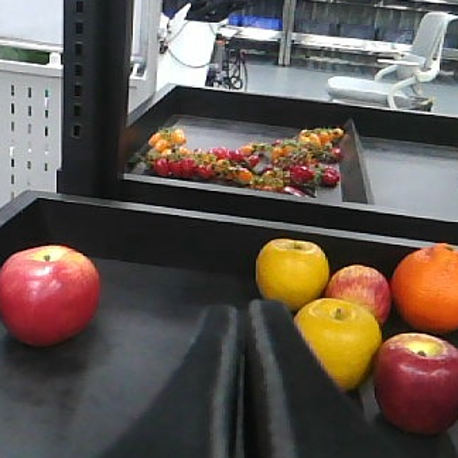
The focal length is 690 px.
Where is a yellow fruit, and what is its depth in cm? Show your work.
Position in the image: (339, 331)
Edges: (320, 299), (368, 373)
Apparent span = √((368 − 320)² + (373 − 299)²) = 88 px
Physical span ≈ 7.9 cm
Depth = focal length × physical span ÷ apparent span = 690 × 7.9 ÷ 88 = 61.9 cm
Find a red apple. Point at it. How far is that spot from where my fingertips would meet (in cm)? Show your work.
Where the fingertips would meet: pixel (247, 349), depth ≈ 12.0 cm
Red apple: pixel (48, 283), depth ≈ 62.8 cm
Ahead = object depth − fingertip depth = 62.8 − 12.0 = 50.8 cm
Right of the fingertips ≈ -17.9 cm
Down from the fingertips ≈ 6.6 cm
Straight-line distance = √(ahead² + right² + down²) = √(50.8² + (-17.9)² + 6.6²) = 54.3 cm
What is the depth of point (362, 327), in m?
0.629
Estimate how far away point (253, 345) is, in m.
0.098
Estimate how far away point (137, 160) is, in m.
1.236
